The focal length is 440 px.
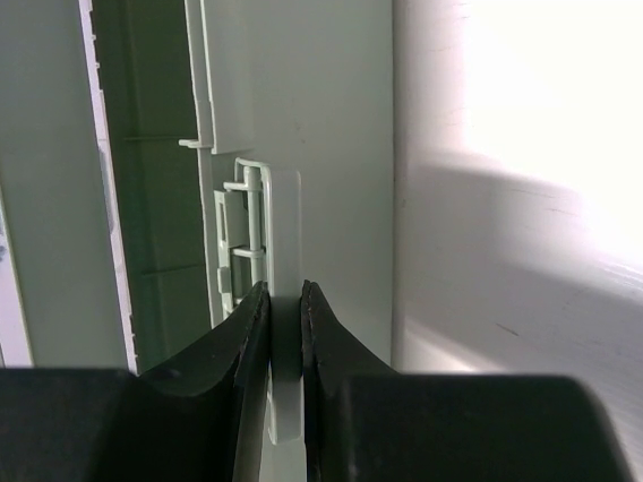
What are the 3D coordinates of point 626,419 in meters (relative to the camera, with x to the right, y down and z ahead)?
(0.107, 0.063, 0.157)

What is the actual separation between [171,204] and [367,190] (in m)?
0.10

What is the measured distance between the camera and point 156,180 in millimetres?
214

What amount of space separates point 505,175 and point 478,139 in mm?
20

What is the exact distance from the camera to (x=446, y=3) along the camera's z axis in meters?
0.19

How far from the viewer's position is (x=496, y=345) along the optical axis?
0.654 feet

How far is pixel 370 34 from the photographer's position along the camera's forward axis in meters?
0.21

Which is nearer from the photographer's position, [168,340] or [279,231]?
[279,231]

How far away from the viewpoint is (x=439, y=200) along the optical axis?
0.21 meters

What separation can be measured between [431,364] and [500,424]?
21.6 cm

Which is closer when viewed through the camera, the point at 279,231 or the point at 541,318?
the point at 279,231

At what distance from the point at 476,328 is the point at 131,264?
168 millimetres

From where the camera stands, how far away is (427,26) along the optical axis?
20.3 cm

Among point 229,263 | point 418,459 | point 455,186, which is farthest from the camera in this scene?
point 455,186

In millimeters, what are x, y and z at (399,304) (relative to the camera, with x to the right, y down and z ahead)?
(43, 36, 250)

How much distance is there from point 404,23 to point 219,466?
21.1 cm

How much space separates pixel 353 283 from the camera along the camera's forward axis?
0.23 meters

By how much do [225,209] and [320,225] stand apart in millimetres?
62

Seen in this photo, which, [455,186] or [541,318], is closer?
[541,318]

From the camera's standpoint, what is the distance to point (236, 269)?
164 mm

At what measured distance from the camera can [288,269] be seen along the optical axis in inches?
5.15

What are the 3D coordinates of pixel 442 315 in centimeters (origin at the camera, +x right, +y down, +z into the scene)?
(6.0, 3.7, 22.4)

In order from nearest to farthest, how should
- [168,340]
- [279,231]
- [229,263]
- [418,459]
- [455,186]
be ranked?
[418,459] → [279,231] → [229,263] → [455,186] → [168,340]
